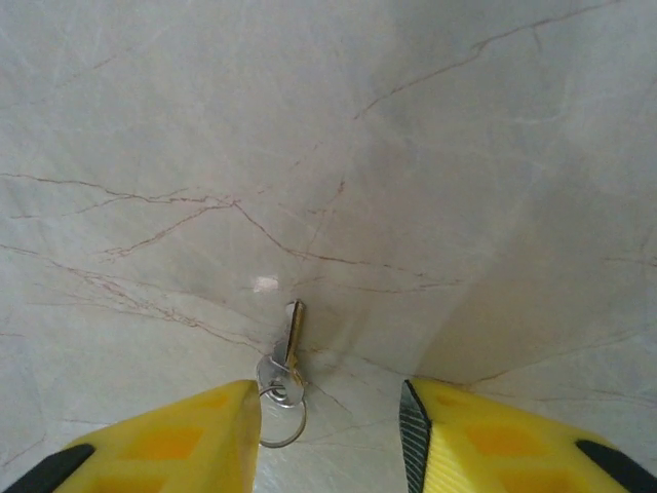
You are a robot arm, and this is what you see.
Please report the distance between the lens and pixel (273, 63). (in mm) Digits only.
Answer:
70
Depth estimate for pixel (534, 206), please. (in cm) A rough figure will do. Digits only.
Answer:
7
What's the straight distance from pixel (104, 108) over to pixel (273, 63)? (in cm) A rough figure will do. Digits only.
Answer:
4
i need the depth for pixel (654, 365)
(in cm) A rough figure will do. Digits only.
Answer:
7
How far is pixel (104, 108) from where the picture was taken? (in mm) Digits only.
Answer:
85
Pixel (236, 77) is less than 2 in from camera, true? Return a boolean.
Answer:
False
